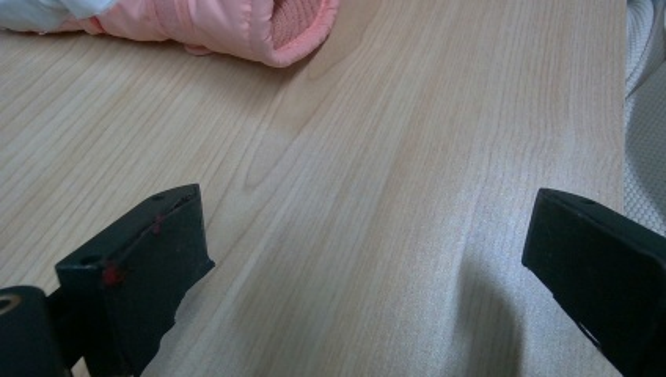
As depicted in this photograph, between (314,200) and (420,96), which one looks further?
(420,96)

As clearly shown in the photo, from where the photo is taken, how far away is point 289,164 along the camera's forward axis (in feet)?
0.423

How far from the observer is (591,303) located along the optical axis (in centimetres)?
7.0

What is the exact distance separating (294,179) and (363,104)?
45 millimetres

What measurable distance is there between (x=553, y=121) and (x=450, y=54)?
0.173 feet

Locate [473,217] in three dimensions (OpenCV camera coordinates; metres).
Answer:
(0.048, 0.010, 0.114)

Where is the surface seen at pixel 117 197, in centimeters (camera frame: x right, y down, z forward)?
(-8.0, 0.3, 12.7)

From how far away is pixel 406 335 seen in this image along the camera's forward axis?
97 millimetres

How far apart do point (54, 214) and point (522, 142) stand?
0.580ft

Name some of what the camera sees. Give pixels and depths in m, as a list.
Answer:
- pink glove cuff (267, 24): 0.124 m

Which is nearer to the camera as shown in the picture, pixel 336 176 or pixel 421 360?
pixel 421 360

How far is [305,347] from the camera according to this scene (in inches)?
3.83

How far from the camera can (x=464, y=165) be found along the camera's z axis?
124 mm

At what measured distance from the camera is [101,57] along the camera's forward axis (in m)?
0.168

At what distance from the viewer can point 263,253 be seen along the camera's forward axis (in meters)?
0.112

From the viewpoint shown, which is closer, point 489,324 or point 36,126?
point 489,324

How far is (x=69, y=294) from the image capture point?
0.185 feet

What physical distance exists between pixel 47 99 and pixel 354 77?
14.1 cm
